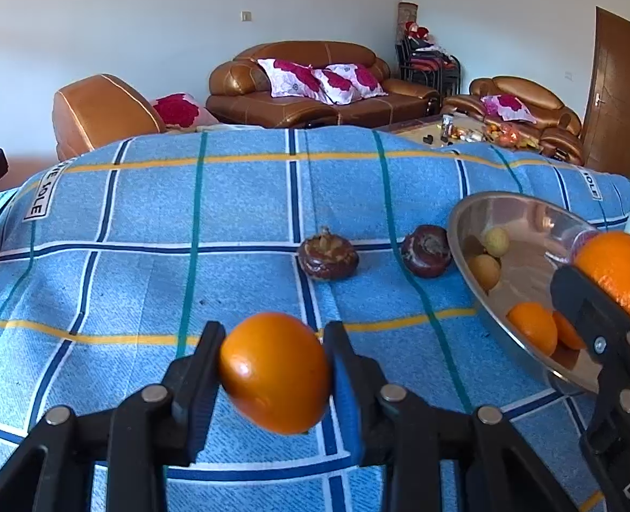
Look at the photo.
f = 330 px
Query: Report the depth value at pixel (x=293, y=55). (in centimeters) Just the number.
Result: 239
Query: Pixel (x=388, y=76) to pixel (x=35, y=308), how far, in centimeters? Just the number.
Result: 383
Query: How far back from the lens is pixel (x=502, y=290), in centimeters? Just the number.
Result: 23
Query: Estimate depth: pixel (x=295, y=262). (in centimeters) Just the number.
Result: 24
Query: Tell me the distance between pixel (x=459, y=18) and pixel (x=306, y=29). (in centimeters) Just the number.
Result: 211
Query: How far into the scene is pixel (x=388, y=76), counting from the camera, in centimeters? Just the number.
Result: 324
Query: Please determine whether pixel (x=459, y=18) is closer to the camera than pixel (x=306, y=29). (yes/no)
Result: No
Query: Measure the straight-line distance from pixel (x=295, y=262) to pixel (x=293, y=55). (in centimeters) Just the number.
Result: 273
